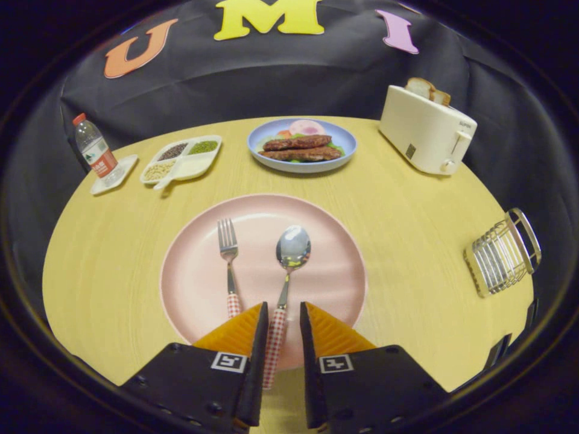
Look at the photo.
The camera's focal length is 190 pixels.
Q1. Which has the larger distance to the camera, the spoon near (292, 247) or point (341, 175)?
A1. point (341, 175)

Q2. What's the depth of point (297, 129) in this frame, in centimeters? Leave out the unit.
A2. 38.8

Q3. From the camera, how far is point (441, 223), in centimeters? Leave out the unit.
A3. 23.9

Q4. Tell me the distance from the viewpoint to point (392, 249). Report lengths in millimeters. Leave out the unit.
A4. 216

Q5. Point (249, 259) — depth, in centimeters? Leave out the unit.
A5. 20.6

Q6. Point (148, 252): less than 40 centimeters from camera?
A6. Yes.

